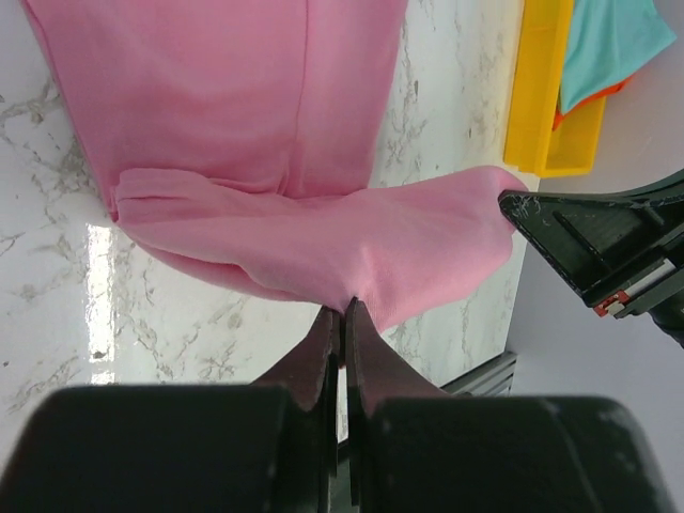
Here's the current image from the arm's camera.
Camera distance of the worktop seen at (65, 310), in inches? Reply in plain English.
The distance between the lens and the worktop seen at (65, 310) is 9.2 inches.
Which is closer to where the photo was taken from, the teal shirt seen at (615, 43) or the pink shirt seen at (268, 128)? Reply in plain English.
In the comparison between the teal shirt seen at (615, 43) and the pink shirt seen at (268, 128), the closer to the camera is the pink shirt.
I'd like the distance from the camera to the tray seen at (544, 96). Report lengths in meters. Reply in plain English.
The z-distance from the camera to the tray seen at (544, 96) is 0.537 meters.
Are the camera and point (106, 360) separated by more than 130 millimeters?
yep
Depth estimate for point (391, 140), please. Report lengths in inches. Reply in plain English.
Along the camera's viewing axis, point (391, 140) is 16.1 inches out.
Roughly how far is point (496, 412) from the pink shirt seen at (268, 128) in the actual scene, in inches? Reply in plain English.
The pink shirt seen at (268, 128) lies at a distance from point (496, 412) of about 11.6 inches.
